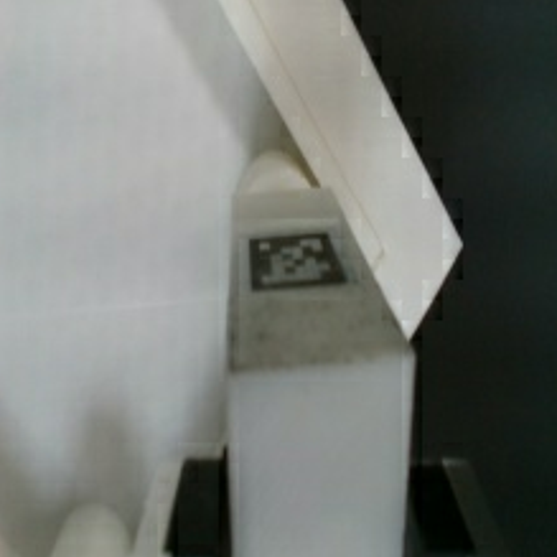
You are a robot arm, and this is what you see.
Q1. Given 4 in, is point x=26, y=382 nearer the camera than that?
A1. No

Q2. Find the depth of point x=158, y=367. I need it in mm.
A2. 164 mm

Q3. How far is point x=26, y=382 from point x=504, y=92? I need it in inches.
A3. 7.9 in

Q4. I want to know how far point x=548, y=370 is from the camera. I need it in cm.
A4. 18.3 cm

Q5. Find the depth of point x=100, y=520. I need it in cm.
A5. 16.8 cm

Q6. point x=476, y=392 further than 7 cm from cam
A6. Yes

